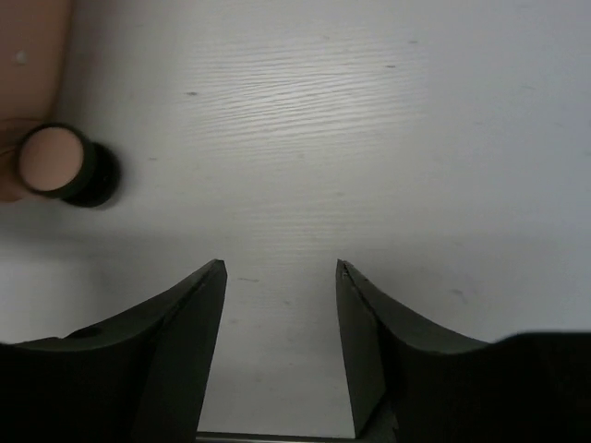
depth check: the wheel @ (55, 161) beyond pixel (220, 270)? Reply YES or NO.

YES

camera to pixel (332, 305) distance pls
I need it in millimeters. Just the number.

290

What depth would a depth sensor at the camera report for pixel (377, 165)? I need it in millimeters. Just the number.

267

In this image, is pixel (207, 41) over 500 mm away from the camera? Reply YES or NO.

NO

